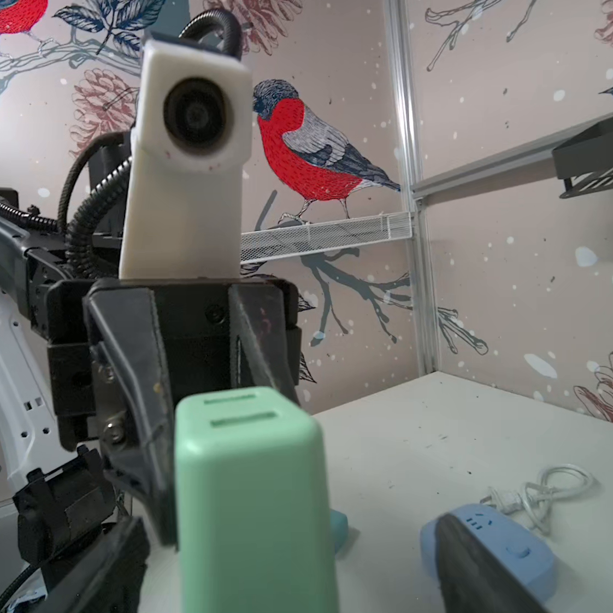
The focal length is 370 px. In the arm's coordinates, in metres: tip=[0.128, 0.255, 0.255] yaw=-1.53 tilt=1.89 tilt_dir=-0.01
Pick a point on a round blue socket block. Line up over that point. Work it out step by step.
Round blue socket block: pixel (522, 552)
Where the gripper would land: below the image
Gap right in the image ≈ 0.193 m
Gap up in the image ≈ 0.217 m
Image right, in the arm's axes = (cos(yaw), sin(yaw)) = (cos(-1.53), sin(-1.53)) = (0.041, -0.999)
Image up, in the arm's axes = (-sin(yaw), cos(yaw)) = (0.999, 0.041)
Move = gap right · image right + gap up · image up = 0.193 · (0.041, -0.999) + 0.217 · (0.999, 0.041) = (0.225, -0.184) m
Target = tip + move = (0.128, 0.255) + (0.225, -0.184) = (0.353, 0.071) m
Distance to move = √(0.225² + (-0.184)²) = 0.291 m
Lined up before moving (within 0.02 m)? 0.291 ≥ 0.02, so no
